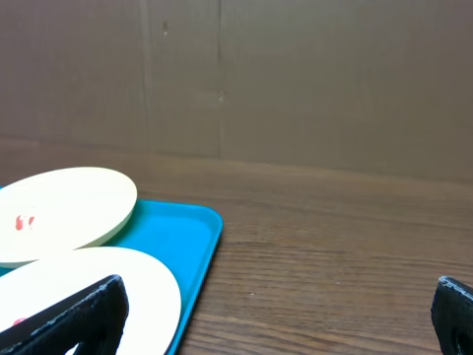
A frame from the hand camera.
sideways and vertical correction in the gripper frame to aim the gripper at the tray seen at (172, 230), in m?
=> 0.138m left and 0.164m down
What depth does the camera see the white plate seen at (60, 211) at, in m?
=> About 0.418m
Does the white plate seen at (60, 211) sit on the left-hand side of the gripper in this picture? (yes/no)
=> Yes
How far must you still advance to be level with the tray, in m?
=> About 0.274m
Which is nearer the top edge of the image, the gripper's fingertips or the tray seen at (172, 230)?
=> The tray seen at (172, 230)
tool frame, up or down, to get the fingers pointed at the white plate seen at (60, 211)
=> Down
